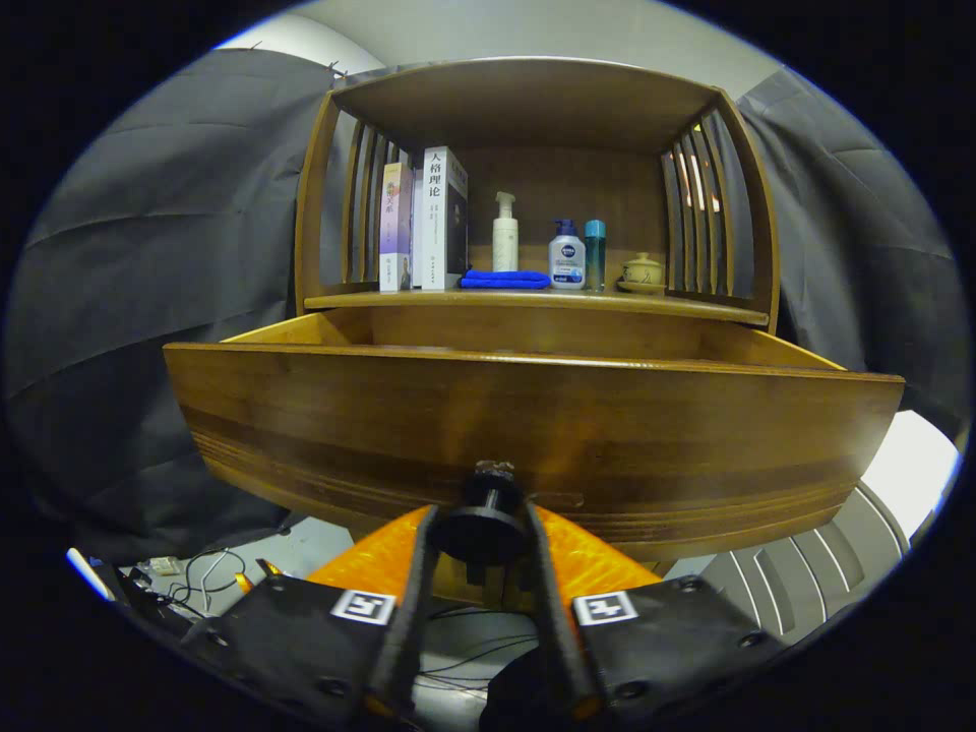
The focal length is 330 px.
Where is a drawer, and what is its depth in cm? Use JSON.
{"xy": [682, 433], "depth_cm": 12.7}
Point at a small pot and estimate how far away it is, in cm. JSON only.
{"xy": [642, 270], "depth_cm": 49.2}
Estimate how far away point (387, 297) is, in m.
0.329
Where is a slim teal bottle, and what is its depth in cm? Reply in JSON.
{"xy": [592, 225], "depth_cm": 47.9}
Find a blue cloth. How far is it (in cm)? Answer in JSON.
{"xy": [506, 281], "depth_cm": 47.3}
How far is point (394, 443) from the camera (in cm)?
15.2
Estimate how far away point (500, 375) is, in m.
0.130
